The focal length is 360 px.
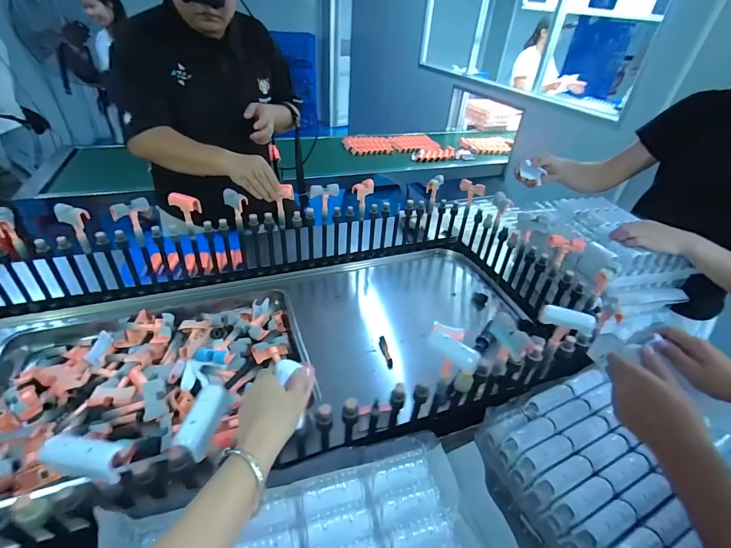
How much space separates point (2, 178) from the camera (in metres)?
1.743

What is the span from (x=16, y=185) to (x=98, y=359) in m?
1.678

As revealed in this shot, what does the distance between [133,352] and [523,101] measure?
2.106 metres

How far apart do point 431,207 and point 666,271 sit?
0.621 metres

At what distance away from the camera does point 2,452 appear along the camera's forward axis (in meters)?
0.576

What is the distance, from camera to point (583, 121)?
172.0 centimetres

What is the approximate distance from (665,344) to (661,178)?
2.451ft

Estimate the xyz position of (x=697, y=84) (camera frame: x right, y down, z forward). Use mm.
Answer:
(1097, -626, 1196)

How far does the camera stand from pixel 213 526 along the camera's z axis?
0.282 metres

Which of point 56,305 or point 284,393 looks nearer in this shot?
point 284,393

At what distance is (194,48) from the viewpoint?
0.947 metres

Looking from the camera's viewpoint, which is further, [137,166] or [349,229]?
[137,166]

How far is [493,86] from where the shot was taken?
7.091 ft

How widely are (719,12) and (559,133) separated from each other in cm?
71.9

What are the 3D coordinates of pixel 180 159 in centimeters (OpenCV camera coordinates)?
(-47.1, -29.3, 92.5)

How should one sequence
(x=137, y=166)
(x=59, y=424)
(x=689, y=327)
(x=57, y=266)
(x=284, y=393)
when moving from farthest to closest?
(x=137, y=166) → (x=689, y=327) → (x=57, y=266) → (x=59, y=424) → (x=284, y=393)

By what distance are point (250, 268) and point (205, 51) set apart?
591 millimetres

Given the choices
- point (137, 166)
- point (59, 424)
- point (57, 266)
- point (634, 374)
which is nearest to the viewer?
point (634, 374)

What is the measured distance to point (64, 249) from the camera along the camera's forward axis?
2.736 feet

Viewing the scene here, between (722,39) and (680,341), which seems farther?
(722,39)

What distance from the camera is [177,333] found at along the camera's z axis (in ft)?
2.721

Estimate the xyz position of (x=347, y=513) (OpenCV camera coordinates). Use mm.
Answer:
(-20, 267, 405)

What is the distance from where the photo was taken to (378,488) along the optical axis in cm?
42.5
